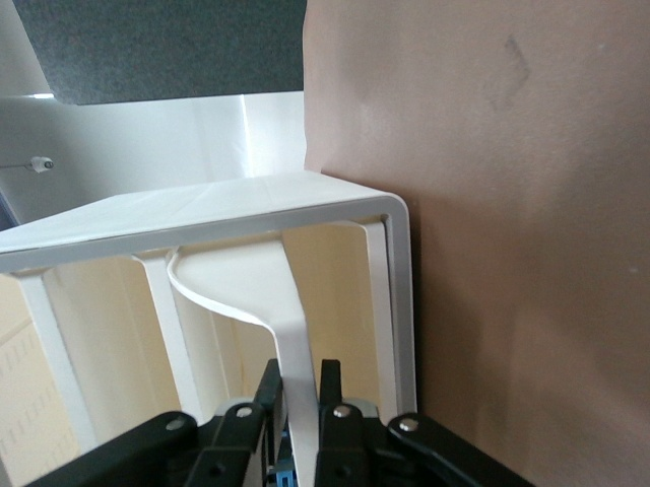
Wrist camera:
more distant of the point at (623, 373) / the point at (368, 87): point at (368, 87)
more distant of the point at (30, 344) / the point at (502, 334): point at (30, 344)
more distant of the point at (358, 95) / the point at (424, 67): point at (358, 95)
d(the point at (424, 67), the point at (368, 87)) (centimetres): 10.5
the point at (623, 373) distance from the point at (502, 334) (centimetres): 6.0
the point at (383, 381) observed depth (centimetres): 27.8
